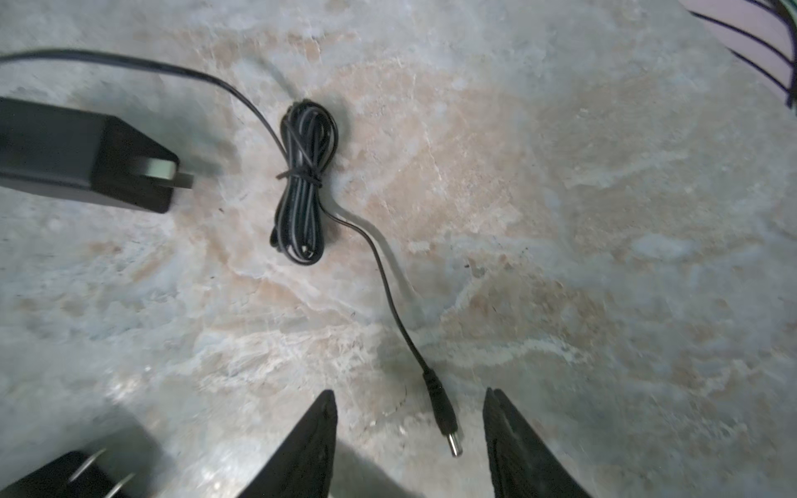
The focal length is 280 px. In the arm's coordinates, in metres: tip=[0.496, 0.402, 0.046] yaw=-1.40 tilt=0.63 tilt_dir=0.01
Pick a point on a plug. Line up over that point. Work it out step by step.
Plug: pixel (444, 414)
Where the gripper would land: (398, 376)
Error right in the image ≈ 0.021 m
Error up in the image ≈ -0.016 m
Image right, in the arm's axes = (cos(yaw), sin(yaw)) = (cos(-1.40), sin(-1.40)) = (0.170, -0.985)
Image up, in the arm's axes = (-sin(yaw), cos(yaw)) = (0.985, 0.170)
Move = error right × image right + error up × image up = 0.021 × (0.170, -0.985) + (-0.016) × (0.985, 0.170) = (-0.012, -0.023) m
New position = tip + move = (0.496, 0.402) + (-0.012, -0.023) = (0.484, 0.379) m
Distance to move = √((-0.012)² + (-0.023)²) = 0.026 m
Lined up before the move (within 0.02 m)? 0.026 ≥ 0.02, so no
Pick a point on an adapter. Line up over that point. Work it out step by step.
Adapter: pixel (82, 155)
Where the gripper would land: (398, 376)
Error right in the image ≈ -0.109 m
Error up in the image ≈ 0.078 m
Image right, in the arm's axes = (cos(yaw), sin(yaw)) = (cos(-1.40), sin(-1.40)) = (0.170, -0.985)
Image up, in the arm's axes = (-sin(yaw), cos(yaw)) = (0.985, 0.170)
Move = error right × image right + error up × image up = -0.109 × (0.170, -0.985) + 0.078 × (0.985, 0.170) = (0.058, 0.121) m
New position = tip + move = (0.496, 0.402) + (0.058, 0.121) = (0.554, 0.523) m
Distance to move = √(0.058² + 0.121²) = 0.134 m
Lined up before the move (within 0.02 m)? 0.134 ≥ 0.02, so no
